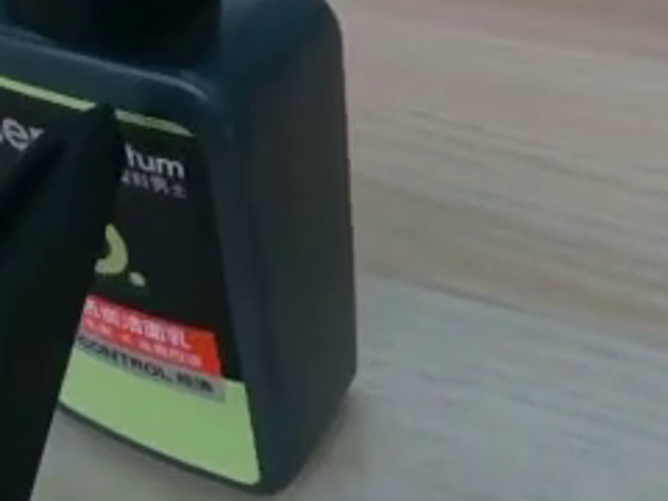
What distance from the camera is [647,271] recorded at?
23.0 cm

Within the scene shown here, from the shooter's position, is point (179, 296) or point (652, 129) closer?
point (179, 296)

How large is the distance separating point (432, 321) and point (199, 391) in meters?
0.071

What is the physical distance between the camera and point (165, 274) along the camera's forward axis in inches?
6.28

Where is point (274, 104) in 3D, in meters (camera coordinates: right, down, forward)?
(-0.009, -0.023, 0.143)

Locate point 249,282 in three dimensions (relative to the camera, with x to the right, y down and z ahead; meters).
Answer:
(-0.014, 0.005, 0.154)

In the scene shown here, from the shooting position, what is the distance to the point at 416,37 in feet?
1.061

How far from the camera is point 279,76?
0.144 metres

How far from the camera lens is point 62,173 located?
110 millimetres

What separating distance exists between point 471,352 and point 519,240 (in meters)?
0.040

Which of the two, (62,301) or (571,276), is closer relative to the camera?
(62,301)

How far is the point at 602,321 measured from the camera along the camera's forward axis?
220 millimetres

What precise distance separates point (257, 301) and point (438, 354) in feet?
0.243

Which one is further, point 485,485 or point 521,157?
point 521,157

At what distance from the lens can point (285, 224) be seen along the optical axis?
0.157m

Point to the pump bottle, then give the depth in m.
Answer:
(154, 199), 0.150 m

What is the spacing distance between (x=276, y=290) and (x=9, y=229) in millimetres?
64

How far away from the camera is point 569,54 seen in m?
0.306
